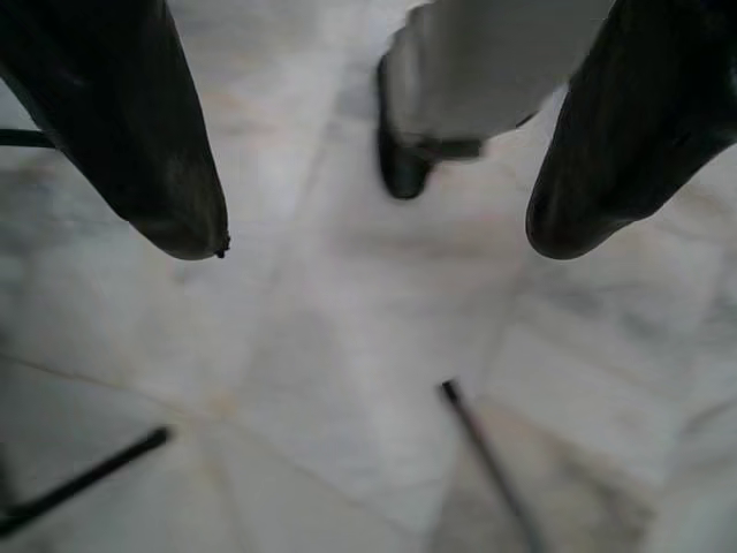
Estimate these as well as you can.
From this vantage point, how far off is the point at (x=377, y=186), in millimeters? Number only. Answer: 599
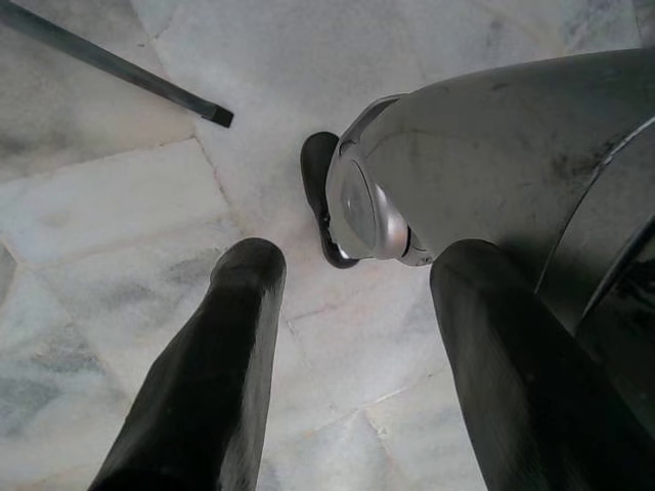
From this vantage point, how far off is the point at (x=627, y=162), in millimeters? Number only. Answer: 73
